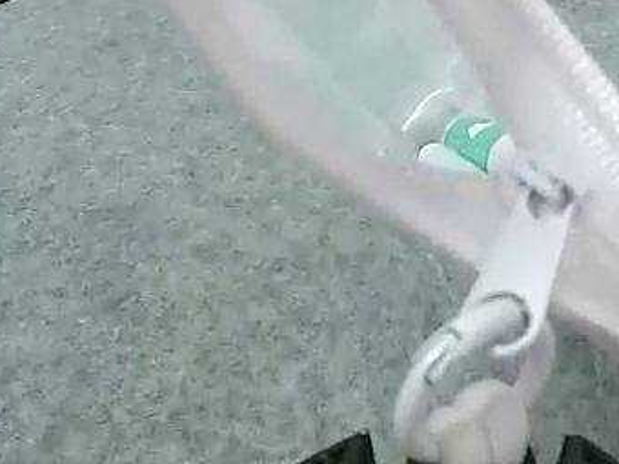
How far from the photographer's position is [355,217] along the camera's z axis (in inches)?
13.18

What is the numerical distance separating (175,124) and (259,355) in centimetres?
17.0

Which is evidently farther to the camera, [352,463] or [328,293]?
[328,293]

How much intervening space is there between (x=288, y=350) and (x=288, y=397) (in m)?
0.021

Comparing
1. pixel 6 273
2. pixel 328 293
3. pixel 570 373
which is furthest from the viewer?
pixel 6 273

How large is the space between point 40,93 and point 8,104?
0.055ft

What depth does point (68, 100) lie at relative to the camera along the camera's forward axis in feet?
1.477

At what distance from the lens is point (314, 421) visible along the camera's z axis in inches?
10.22

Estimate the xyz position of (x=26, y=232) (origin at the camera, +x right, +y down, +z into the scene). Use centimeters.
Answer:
(-11.7, 0.1, 36.9)

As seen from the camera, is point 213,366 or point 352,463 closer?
point 352,463

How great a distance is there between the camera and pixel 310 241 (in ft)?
1.076

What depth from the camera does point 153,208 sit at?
0.366m

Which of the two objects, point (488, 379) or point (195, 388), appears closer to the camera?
point (488, 379)

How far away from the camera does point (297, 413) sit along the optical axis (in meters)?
0.263

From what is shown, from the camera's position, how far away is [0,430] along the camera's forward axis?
0.934 feet

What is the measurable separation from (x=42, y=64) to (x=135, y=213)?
160 millimetres

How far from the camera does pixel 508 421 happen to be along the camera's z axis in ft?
0.354

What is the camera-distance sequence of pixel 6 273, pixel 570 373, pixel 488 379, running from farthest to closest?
pixel 6 273 > pixel 570 373 > pixel 488 379

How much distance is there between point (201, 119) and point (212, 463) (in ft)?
0.680

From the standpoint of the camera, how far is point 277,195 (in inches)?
14.08

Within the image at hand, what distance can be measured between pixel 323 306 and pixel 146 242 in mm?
89

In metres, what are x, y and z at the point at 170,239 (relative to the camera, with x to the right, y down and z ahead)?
(-0.056, 0.003, 0.345)

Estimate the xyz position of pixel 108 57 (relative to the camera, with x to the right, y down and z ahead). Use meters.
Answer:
(-0.108, -0.094, 0.479)
